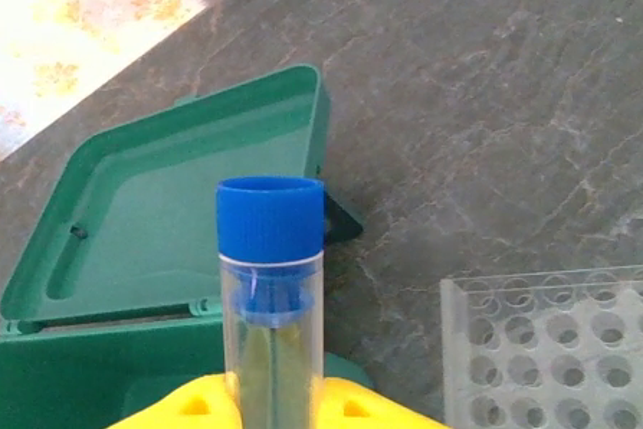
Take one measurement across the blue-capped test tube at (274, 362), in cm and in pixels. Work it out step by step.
True size ≈ 1.5 cm
Edges: (225, 362), (322, 362)
Size in the image = 322 − 225 = 97 px
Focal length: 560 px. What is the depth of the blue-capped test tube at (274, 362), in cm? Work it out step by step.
Depth = focal length × true size / size in the image = 560 × 1.5 / 97 = 8.7 cm
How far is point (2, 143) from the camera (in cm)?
63.9
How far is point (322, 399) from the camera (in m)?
0.08
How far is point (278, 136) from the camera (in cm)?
35.9
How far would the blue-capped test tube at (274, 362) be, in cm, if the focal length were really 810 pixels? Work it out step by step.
Depth = focal length × true size / size in the image = 810 × 1.5 / 97 = 12.5 cm
